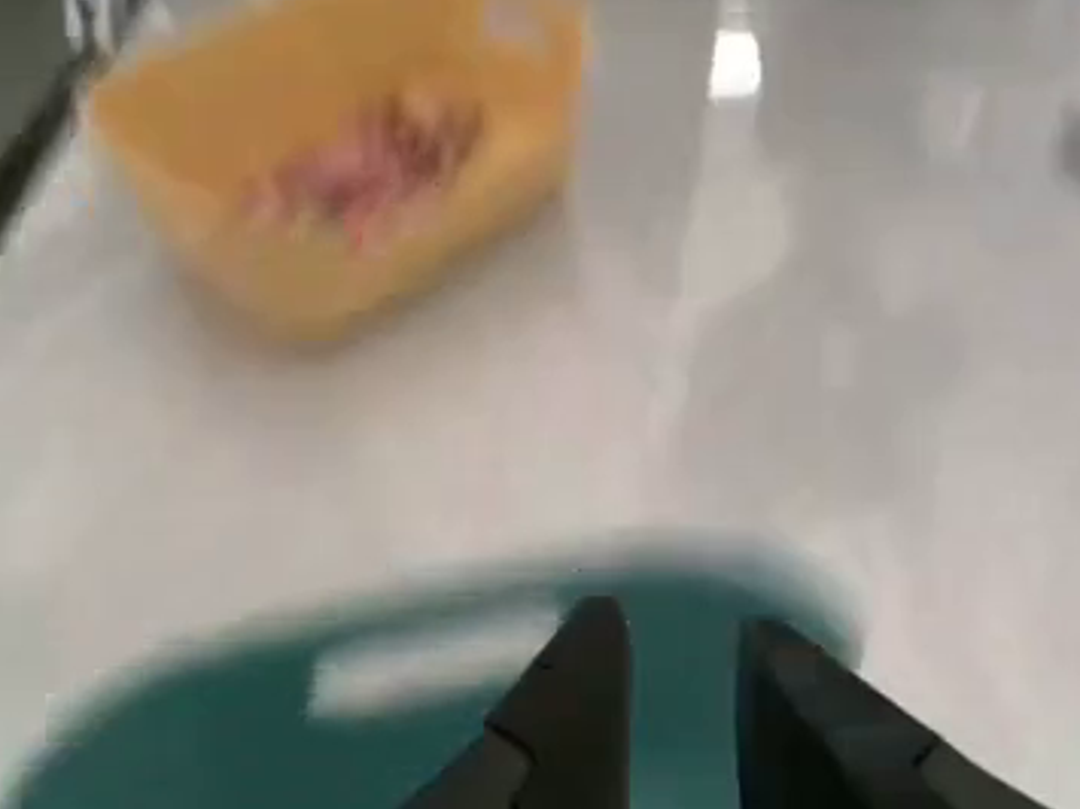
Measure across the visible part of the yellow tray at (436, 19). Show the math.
Actual size ≈ 15.7 cm
Edge pixels: (162, 233), (585, 31)
Size in pixels = √((585 - 162)² + (233 - 31)²) = 469 px
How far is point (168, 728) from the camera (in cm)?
17.1
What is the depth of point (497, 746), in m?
0.070
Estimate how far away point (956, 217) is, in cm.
36.3
